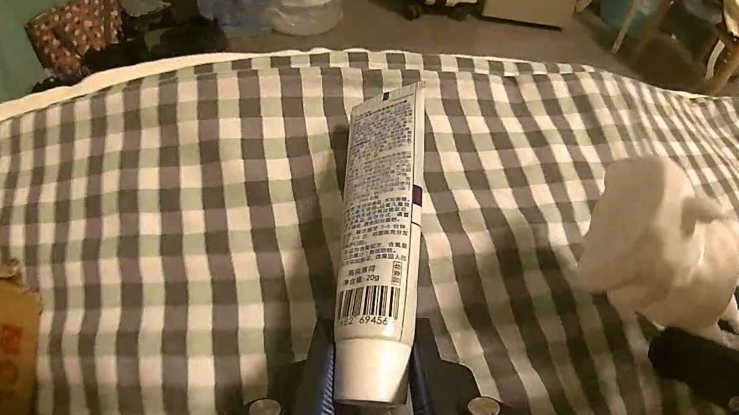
> What's the white tube at (384, 164)'s width (centimetres)?
2.3 centimeters
> what is distance between the checked cloth at (170, 212) and the white tube at (384, 164)
(in centimetres)
9.0 centimeters
> depth from camera for the checked cloth
(in centimetres)
15.3 centimeters
> Please report the distance between the lens and the white tube at (384, 164). (in centimetres)
12.8 centimeters
